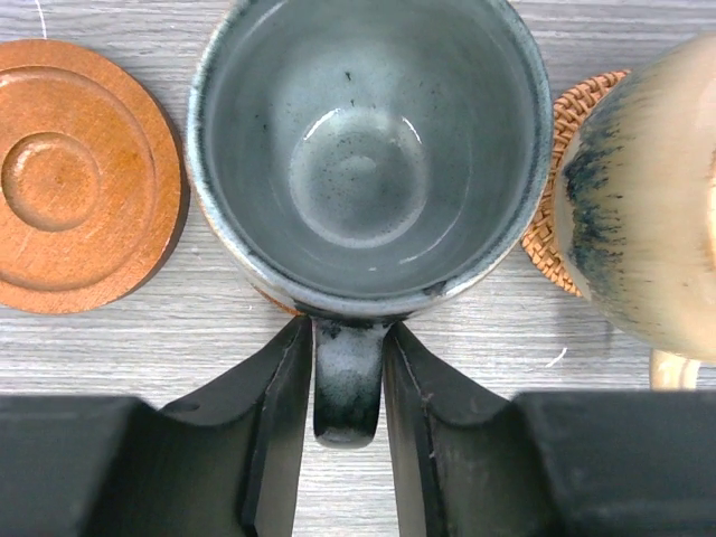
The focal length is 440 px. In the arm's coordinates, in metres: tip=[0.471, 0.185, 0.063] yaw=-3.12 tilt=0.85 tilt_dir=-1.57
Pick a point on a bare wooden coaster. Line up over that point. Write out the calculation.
Bare wooden coaster: pixel (78, 179)
Spot straight below the gripper: (345, 326)
Offset right in the image: about -0.112 m
Offset up in the image: about 0.057 m
Image right, in the arm's axes = (cos(yaw), sin(yaw)) = (cos(-3.12), sin(-3.12)) = (-1.000, -0.022)
Image up, in the arm's axes = (-sin(yaw), cos(yaw)) = (0.022, -1.000)
Move = offset right * image right + offset up * image up = -0.112 * (-1.000, -0.022) + 0.057 * (0.022, -1.000) = (0.113, -0.055) m
New position = tip + move = (0.471, 0.185) + (0.113, -0.055) = (0.584, 0.130) m
Length of the move = sqrt(0.113^2 + (-0.055)^2) = 0.126 m
Lined up to begin with (within 0.02 m)? 0.126 >= 0.02, so no
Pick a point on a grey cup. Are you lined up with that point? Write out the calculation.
Grey cup: pixel (364, 145)
Spot straight below the gripper: (345, 326)
Offset right in the image: about 0.006 m
Offset up in the image: about 0.055 m
Image right, in the arm's axes = (cos(yaw), sin(yaw)) = (cos(-3.12), sin(-3.12)) = (-1.000, -0.022)
Image up, in the arm's axes = (-sin(yaw), cos(yaw)) = (0.022, -1.000)
Move = offset right * image right + offset up * image up = 0.006 * (-1.000, -0.022) + 0.055 * (0.022, -1.000) = (-0.005, -0.055) m
New position = tip + move = (0.471, 0.185) + (-0.005, -0.055) = (0.466, 0.130) m
Length of the move = sqrt((-0.005)^2 + (-0.055)^2) = 0.055 m
Lined up (within 0.02 m)? 0.055 >= 0.02, so no
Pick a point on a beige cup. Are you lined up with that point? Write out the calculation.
Beige cup: pixel (638, 201)
Spot straight below the gripper: (345, 326)
Offset right in the image: about 0.076 m
Offset up in the image: about 0.037 m
Image right, in the arm's axes = (cos(yaw), sin(yaw)) = (cos(-3.12), sin(-3.12)) = (-1.000, -0.022)
Image up, in the arm's axes = (-sin(yaw), cos(yaw)) = (0.022, -1.000)
Move = offset right * image right + offset up * image up = 0.076 * (-1.000, -0.022) + 0.037 * (0.022, -1.000) = (-0.075, -0.039) m
New position = tip + move = (0.471, 0.185) + (-0.075, -0.039) = (0.396, 0.146) m
Length of the move = sqrt((-0.075)^2 + (-0.039)^2) = 0.085 m
Lined up (within 0.02 m)? 0.085 >= 0.02, so no
